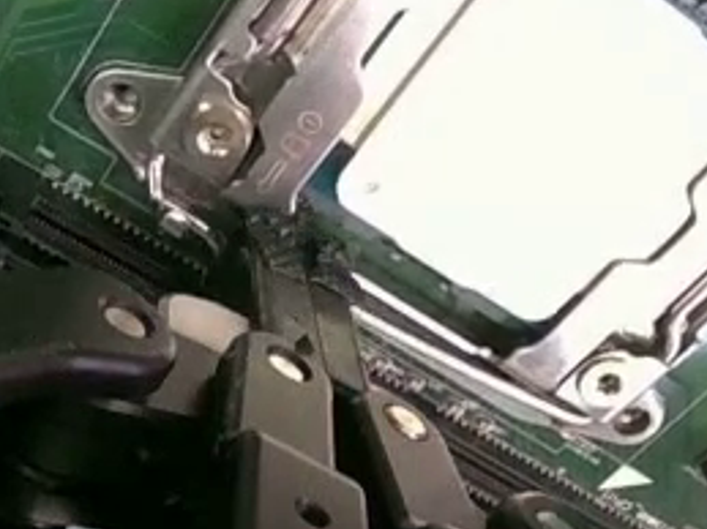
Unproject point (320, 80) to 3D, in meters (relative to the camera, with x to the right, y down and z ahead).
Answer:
(-0.004, -0.023, 0.139)

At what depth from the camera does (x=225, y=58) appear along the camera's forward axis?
139 millimetres

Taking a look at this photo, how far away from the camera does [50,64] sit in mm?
142

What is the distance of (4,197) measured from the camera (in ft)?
0.483

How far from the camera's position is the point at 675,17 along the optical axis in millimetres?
137

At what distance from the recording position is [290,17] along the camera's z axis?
136 millimetres

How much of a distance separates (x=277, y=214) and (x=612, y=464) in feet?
0.239

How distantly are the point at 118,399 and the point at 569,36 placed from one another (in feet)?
0.235

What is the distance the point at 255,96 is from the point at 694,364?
8.0 centimetres

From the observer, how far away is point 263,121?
0.140 meters

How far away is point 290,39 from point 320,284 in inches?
1.29

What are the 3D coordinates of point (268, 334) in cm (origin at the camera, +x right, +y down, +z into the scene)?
(-1.0, 0.8, 12.3)

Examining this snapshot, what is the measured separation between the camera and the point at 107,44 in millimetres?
142

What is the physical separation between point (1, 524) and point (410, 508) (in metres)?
0.040

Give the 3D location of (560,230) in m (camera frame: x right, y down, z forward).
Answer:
(0.027, -0.004, 0.152)

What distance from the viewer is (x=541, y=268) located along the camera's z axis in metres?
0.154

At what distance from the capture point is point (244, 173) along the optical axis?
5.68 inches

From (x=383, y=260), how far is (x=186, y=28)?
1.67 inches
